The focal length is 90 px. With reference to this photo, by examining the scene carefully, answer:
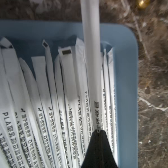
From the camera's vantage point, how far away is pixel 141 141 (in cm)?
19.7

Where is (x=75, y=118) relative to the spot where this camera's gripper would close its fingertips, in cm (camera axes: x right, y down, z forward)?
(-2.5, -0.2, 4.2)

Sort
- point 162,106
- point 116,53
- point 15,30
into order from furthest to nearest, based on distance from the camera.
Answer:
point 162,106 → point 116,53 → point 15,30

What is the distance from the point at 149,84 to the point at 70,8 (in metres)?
0.185

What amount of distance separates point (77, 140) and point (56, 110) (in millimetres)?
57

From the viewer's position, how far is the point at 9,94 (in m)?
0.114

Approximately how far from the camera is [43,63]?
0.374ft

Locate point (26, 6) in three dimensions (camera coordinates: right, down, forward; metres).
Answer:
(-0.063, -0.080, 0.111)

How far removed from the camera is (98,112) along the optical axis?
7.2cm

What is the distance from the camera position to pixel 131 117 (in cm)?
13.4

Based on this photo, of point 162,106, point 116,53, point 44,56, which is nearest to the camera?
point 44,56

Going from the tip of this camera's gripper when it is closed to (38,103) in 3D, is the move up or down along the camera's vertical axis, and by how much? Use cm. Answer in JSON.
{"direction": "up", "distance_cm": 2.6}

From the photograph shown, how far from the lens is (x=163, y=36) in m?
0.163

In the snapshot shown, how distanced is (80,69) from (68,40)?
0.036 m

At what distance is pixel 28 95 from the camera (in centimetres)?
11.8

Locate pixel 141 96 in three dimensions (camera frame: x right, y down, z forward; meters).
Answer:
(0.115, 0.024, 0.174)

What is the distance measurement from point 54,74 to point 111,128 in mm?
124

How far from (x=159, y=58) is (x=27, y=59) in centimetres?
22.3

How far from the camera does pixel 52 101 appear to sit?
12.5cm

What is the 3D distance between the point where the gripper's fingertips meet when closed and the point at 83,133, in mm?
55

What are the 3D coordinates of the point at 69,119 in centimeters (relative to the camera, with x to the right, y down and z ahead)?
(-1.8, 4.6, 13.6)

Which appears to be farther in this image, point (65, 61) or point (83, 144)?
point (83, 144)

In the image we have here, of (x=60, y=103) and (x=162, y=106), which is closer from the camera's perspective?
(x=60, y=103)

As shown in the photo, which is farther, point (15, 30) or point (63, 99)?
point (63, 99)

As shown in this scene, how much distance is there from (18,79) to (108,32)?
4.44 inches

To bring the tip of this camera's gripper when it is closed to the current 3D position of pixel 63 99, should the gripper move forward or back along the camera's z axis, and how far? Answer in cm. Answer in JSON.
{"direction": "forward", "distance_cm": 3.2}

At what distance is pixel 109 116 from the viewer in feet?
0.508
